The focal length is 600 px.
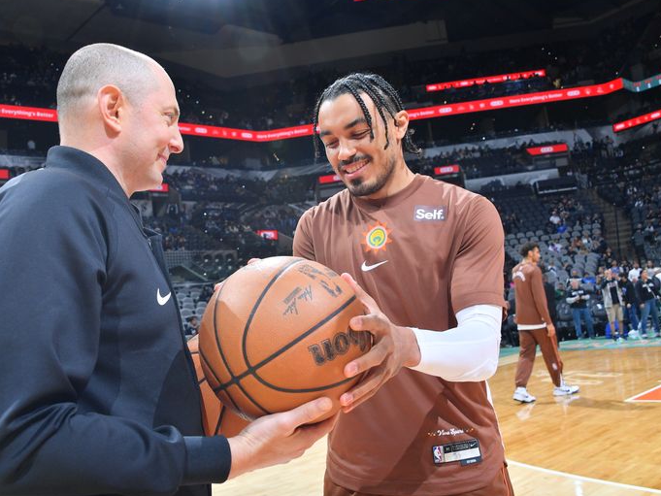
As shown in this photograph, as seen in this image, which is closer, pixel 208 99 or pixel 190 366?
pixel 190 366

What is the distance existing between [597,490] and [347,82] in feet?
11.6

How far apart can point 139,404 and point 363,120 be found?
3.90ft

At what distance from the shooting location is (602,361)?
32.7ft

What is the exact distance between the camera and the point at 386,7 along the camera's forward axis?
23817 millimetres

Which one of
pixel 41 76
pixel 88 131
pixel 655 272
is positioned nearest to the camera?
pixel 88 131

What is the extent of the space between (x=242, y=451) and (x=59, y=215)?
0.54 m

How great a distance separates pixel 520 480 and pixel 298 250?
3.30 m

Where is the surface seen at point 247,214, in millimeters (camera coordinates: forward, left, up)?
(23826, 3348, 1361)

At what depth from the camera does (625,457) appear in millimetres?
4825

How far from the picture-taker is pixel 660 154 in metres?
22.1

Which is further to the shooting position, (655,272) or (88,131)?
(655,272)

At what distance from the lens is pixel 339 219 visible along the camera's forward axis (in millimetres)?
2051

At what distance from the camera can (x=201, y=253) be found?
65.6ft

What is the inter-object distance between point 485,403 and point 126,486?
1.22 m

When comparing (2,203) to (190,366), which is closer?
(2,203)

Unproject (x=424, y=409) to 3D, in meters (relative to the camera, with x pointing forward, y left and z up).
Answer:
(1.79, -0.28, -0.48)

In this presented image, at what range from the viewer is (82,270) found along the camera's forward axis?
3.25ft

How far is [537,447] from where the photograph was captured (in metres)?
5.32

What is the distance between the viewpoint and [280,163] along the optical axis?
26766 millimetres

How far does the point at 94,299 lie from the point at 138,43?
978 inches

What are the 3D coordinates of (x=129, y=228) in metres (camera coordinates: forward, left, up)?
(1.19, 0.41, 0.04)

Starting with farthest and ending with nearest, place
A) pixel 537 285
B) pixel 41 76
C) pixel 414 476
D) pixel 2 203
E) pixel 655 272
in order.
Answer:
pixel 41 76
pixel 655 272
pixel 537 285
pixel 414 476
pixel 2 203
